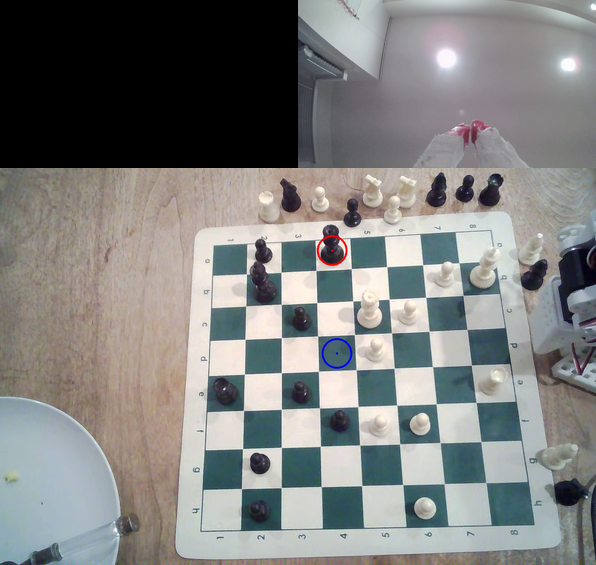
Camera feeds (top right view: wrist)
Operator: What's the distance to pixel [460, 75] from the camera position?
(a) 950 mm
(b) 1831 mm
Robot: a
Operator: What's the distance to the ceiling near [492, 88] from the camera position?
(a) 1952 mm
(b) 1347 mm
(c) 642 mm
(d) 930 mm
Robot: d
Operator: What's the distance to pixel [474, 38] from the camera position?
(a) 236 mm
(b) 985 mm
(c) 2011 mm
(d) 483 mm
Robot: b
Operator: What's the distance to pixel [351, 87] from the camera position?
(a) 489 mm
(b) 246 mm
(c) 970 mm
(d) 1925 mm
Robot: c
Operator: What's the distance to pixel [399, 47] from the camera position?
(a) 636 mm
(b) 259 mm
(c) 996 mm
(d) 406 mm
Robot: c
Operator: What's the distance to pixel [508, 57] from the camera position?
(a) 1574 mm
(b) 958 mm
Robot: b
